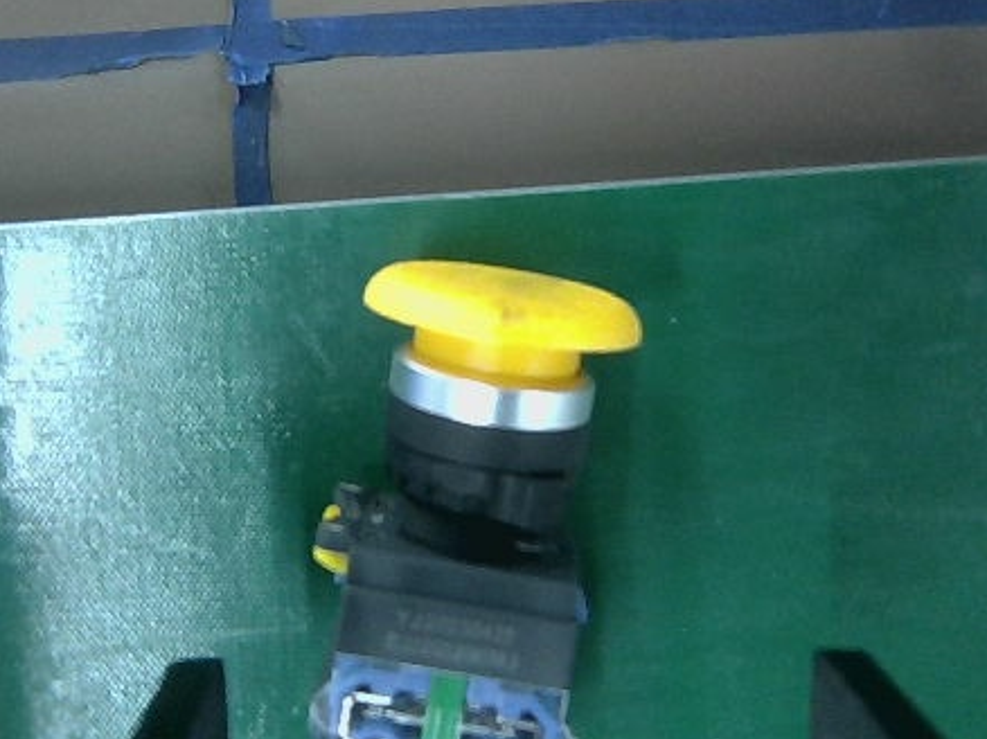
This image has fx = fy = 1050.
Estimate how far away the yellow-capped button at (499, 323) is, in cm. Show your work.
Real span ~ 4.2 cm
Opposite edges: (366, 298), (629, 348)
Span in pixels = sqrt((629 - 366)**2 + (348 - 298)**2) = 268 px
Depth = focal length * real span / span in pixels = 1050 * 4.2 / 268 = 16.5 cm
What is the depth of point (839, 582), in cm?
16.9
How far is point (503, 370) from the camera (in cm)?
16.1
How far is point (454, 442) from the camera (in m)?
0.160
